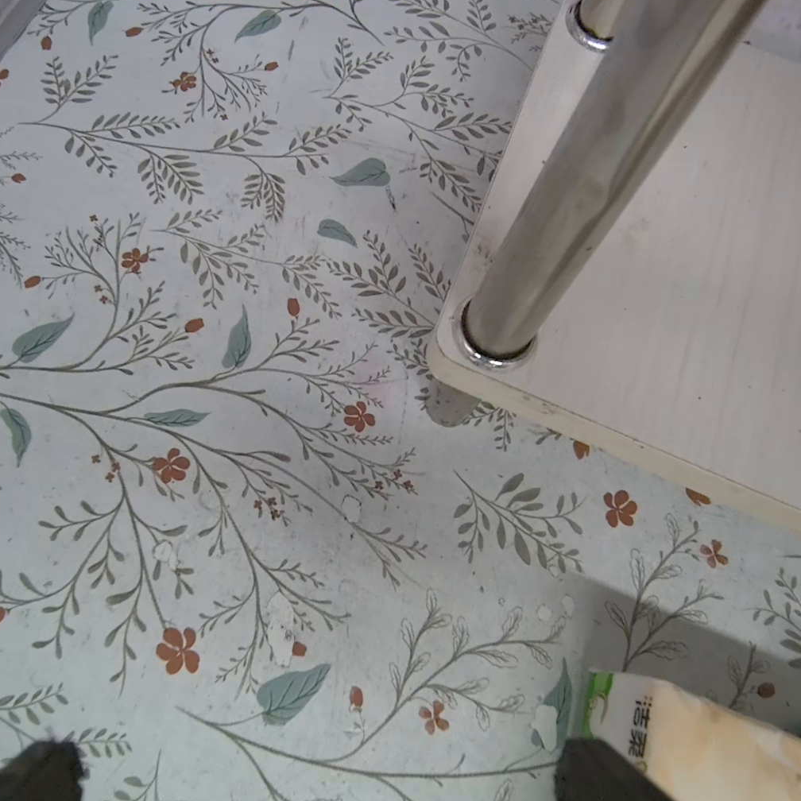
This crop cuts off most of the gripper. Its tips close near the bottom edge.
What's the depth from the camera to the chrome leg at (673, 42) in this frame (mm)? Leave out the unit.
97
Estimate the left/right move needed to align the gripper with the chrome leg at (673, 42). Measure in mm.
right by 62
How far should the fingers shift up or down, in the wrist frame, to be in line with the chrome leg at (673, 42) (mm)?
up by 109
